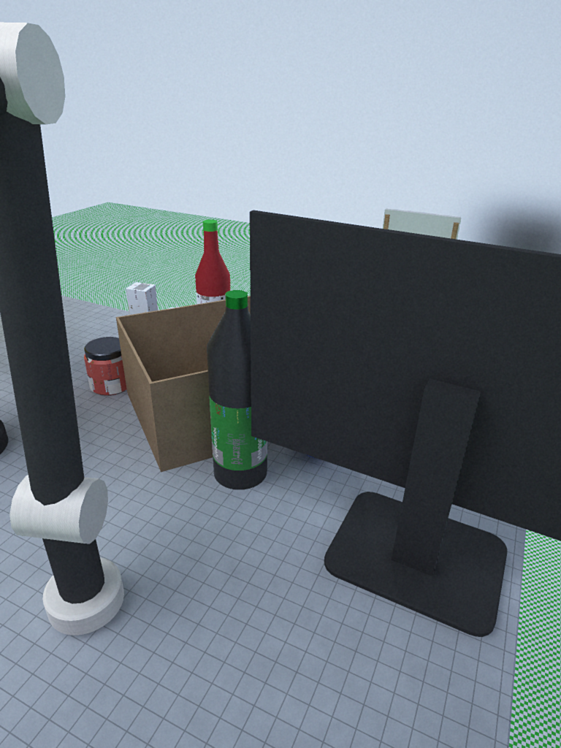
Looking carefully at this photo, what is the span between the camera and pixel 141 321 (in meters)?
0.98

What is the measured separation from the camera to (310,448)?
700 millimetres

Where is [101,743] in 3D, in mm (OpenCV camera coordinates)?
(-174, 361, 501)

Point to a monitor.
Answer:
[369,375]

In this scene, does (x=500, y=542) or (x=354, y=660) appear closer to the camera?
(x=354, y=660)

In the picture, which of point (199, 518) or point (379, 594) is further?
point (199, 518)

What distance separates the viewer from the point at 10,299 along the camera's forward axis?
43.8 cm

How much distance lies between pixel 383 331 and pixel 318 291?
0.09 m

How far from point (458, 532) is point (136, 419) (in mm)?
591

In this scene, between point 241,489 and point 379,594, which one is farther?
point 241,489

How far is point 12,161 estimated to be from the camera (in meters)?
0.40

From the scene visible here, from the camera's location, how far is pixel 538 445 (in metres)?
0.55

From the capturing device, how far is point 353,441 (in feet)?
2.17

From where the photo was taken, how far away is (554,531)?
0.58 metres

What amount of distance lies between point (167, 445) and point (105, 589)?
0.842 ft

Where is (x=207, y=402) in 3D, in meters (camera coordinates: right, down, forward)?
(-0.116, 0.045, 0.817)

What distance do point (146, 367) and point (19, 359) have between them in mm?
569

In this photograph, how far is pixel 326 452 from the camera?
69.0 centimetres

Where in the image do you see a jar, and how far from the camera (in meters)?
(105, 366), 0.994 meters
